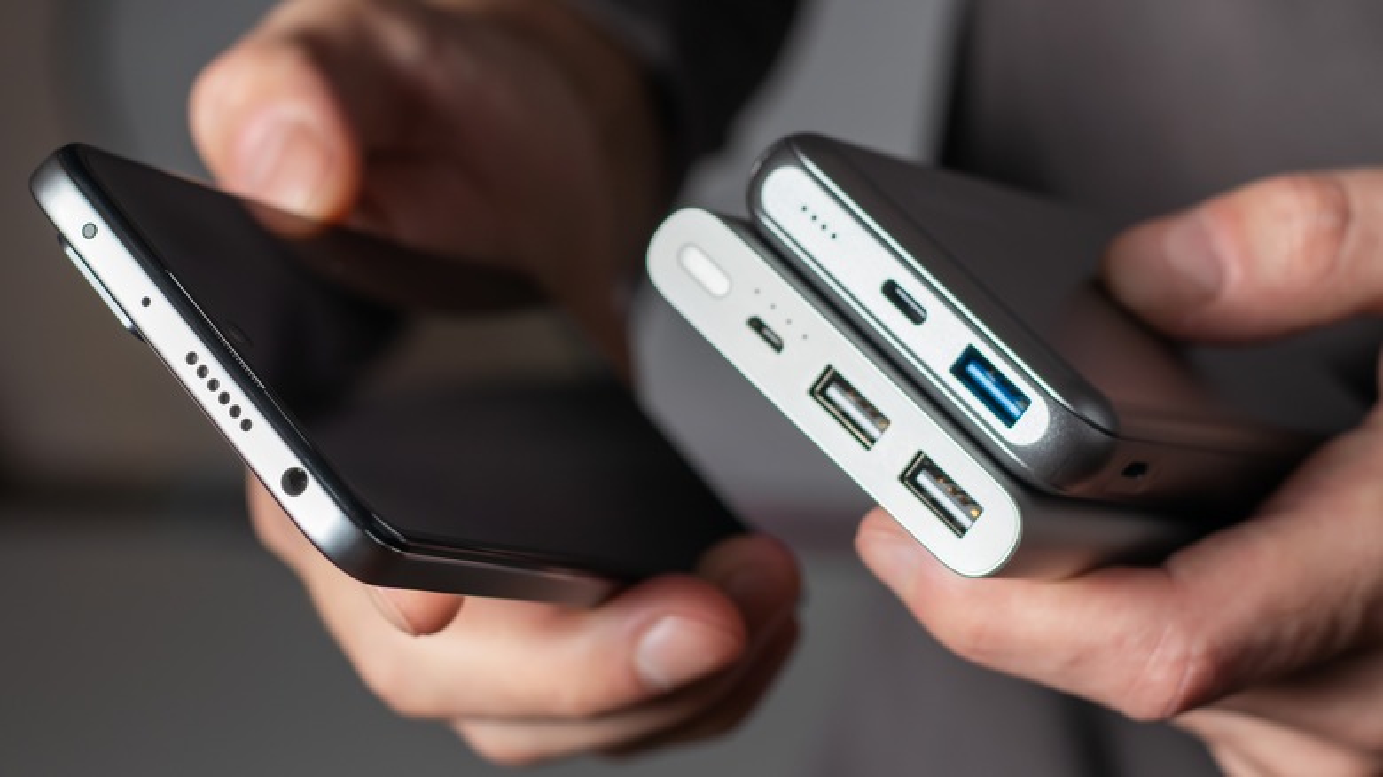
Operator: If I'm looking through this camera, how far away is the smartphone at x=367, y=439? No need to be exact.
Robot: 30 centimetres
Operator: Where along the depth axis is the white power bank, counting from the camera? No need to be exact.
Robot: 29 centimetres
